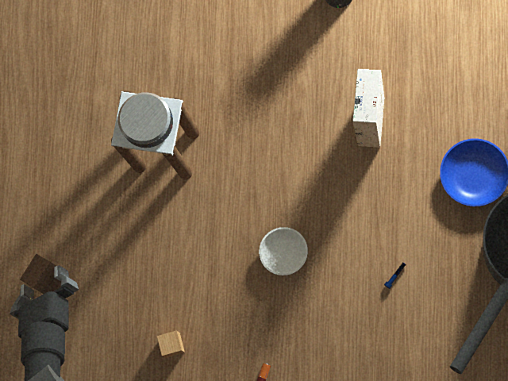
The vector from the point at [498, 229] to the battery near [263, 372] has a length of 1.5 ft.
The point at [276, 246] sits 8.7 ft from the camera.
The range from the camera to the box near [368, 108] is 8.2 ft.
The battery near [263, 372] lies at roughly 8.5 ft from the camera.
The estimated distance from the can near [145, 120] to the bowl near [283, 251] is 1.1 ft.
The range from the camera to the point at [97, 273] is 8.8 ft.
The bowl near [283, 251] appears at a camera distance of 8.7 ft.
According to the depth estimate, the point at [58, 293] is 8.3 ft from the camera.
